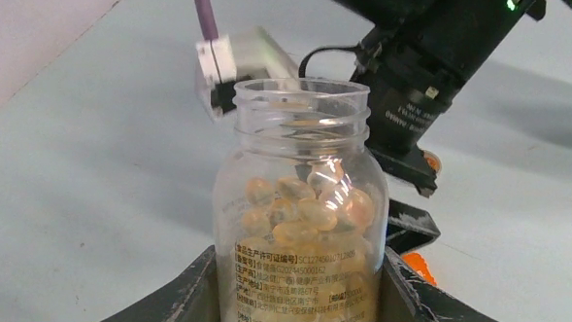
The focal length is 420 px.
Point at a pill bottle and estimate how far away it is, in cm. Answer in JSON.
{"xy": [299, 192], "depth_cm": 10.1}
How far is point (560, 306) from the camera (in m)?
0.35
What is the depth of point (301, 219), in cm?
10.1
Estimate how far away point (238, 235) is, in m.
0.11
